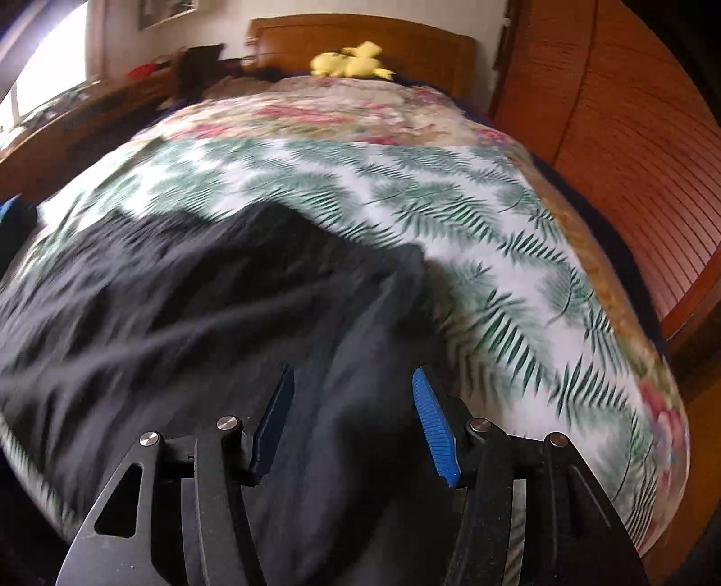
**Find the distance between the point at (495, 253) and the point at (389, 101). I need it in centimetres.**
~109.4cm

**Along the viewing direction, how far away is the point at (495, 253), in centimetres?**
~31.2cm

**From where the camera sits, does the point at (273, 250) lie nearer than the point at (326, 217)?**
Yes

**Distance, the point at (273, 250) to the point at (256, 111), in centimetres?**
~88.0cm

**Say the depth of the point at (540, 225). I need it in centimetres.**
~33.7cm

